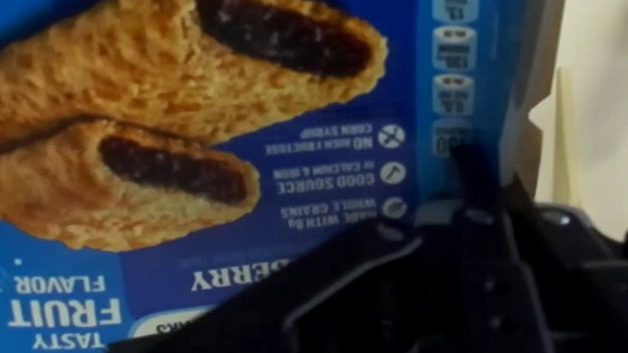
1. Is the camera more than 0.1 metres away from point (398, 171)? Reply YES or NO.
YES.
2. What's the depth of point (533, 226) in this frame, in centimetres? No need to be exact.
12 centimetres or so.
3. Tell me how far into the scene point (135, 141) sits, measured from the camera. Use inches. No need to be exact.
Close to 7 inches.
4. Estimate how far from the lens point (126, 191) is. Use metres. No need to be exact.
That's 0.17 metres.
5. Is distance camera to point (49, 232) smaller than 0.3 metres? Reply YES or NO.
YES.
